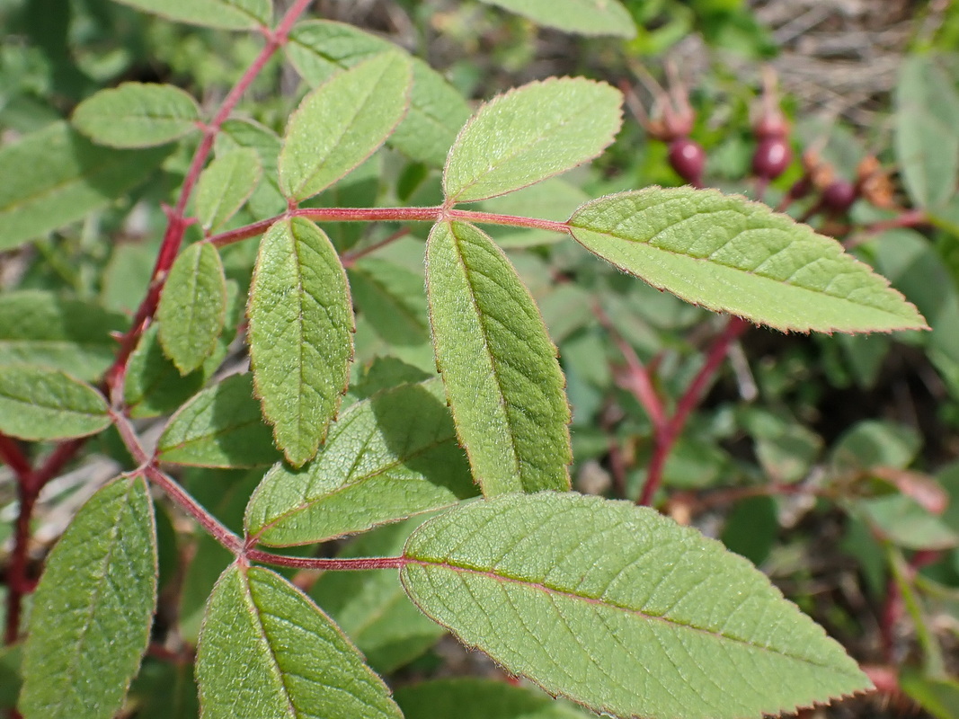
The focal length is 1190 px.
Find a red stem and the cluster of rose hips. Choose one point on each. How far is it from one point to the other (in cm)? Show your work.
Red stem: at (390, 217), depth ≈ 11.2 cm
Cluster of rose hips: at (767, 151), depth ≈ 19.4 cm
Gap in the image plane ≈ 5.9 cm
Depth gap = 19.4 - 11.2 = 8.2 cm
Straight-line distance = sqrt(gap in the image plane^2 + depth gap^2) = sqrt(5.9^2 + 8.2^2) = 10.1 cm
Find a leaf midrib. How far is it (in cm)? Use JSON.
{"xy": [609, 605], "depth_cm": 10.5}
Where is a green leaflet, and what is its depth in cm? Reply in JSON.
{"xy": [740, 261], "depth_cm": 10.9}
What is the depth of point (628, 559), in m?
0.11
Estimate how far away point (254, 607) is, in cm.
10.8
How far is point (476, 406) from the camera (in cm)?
10.7
